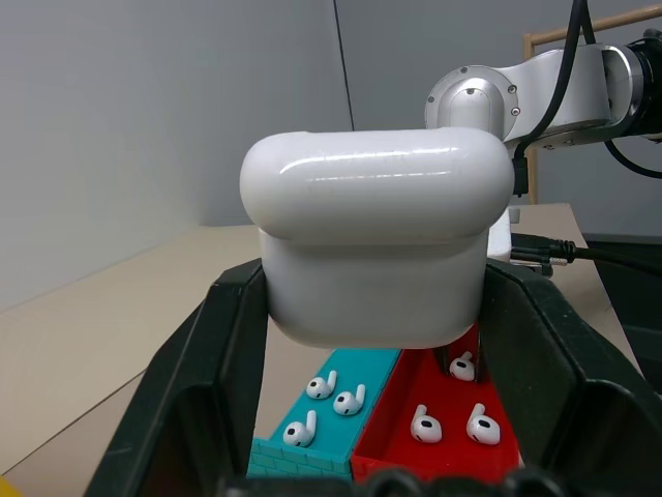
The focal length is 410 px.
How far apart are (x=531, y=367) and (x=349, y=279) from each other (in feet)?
0.123

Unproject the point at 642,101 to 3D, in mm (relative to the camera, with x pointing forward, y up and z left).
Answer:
(248, 93, -193)

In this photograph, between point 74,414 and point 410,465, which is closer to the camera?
point 410,465

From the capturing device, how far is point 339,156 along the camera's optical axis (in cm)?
7.3

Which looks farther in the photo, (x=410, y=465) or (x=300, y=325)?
(x=410, y=465)

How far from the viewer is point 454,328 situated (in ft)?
0.288

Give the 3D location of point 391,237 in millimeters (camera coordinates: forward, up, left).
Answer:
(76, 2, -11)

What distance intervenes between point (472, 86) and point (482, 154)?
0.676 feet

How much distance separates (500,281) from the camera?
0.273ft

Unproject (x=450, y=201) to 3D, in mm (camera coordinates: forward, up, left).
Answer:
(72, 9, -21)

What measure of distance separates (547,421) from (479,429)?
187 mm

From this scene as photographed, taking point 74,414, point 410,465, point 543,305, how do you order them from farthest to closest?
1. point 74,414
2. point 410,465
3. point 543,305

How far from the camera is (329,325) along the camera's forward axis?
90mm

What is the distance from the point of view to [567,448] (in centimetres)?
6.3

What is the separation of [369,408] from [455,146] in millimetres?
233

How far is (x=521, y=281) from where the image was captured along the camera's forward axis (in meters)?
0.077

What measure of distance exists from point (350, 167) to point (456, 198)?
0.020 metres

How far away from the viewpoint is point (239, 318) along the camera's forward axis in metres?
0.071

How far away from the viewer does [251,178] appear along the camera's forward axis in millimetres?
74

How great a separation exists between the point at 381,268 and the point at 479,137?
1.24 inches

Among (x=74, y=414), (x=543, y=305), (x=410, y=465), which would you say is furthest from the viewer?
(x=74, y=414)

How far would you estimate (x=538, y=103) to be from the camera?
0.796ft
